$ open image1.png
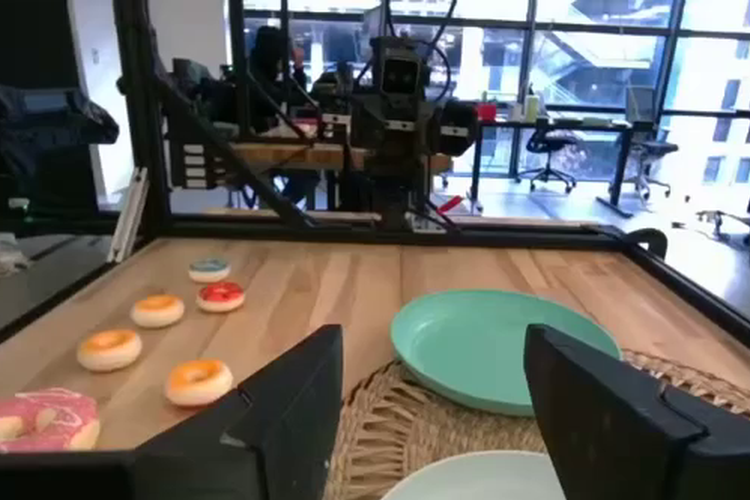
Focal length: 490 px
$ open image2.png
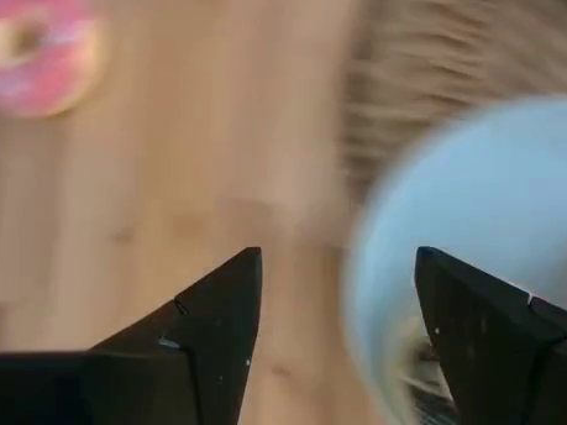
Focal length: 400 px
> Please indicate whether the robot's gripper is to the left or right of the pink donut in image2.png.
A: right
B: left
A
